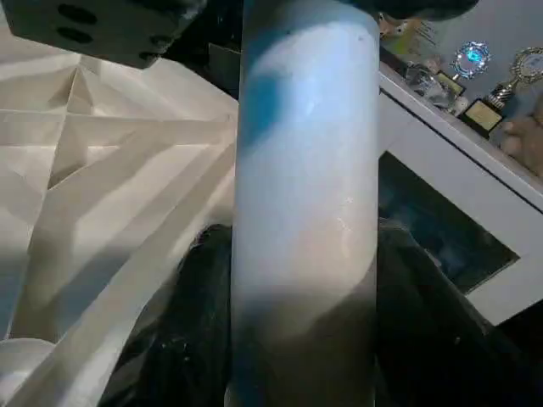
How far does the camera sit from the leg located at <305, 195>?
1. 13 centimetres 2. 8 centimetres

2.

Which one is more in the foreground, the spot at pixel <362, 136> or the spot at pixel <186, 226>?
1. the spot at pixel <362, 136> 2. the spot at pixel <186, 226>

1.

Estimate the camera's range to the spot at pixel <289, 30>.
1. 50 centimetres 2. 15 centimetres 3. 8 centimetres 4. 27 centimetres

3.

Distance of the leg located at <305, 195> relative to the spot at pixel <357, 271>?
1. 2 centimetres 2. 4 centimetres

1.

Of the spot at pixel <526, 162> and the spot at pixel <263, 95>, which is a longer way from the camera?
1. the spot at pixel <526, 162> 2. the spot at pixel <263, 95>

1.

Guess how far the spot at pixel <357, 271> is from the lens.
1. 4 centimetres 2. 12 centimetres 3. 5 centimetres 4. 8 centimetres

4.

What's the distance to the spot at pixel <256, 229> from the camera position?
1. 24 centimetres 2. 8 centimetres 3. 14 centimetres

2.

